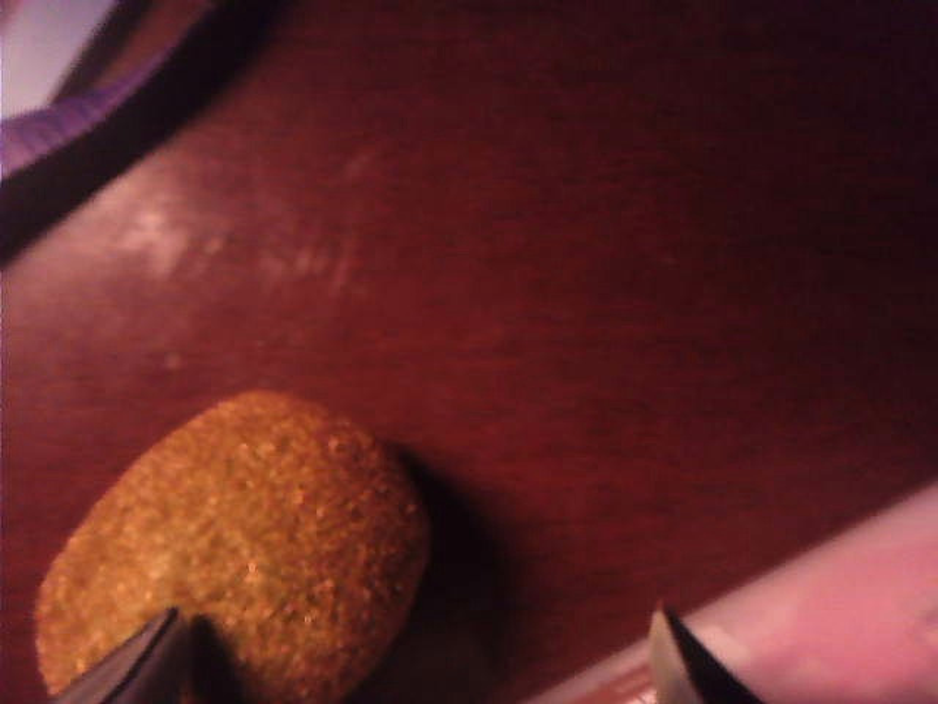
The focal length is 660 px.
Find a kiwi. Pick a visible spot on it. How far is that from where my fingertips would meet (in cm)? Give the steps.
Where the fingertips would meet: at (416, 620), depth ≈ 9.5 cm
Kiwi: at (241, 544), depth ≈ 10.8 cm
Forward = object depth − fingertip depth = 10.8 − 9.5 = 1.3 cm
Right of the fingertips ≈ -2.9 cm
Down from the fingertips ≈ -0.7 cm
Straight-line distance = √(forward² + right² + down²) = √(1.3² + (-2.9)² + (-0.7)²) = 3.3 cm
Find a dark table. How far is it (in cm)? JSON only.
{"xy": [588, 292], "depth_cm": 17.3}
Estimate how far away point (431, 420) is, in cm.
16.5
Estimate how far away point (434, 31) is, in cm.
17.2
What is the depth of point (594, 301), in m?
0.17
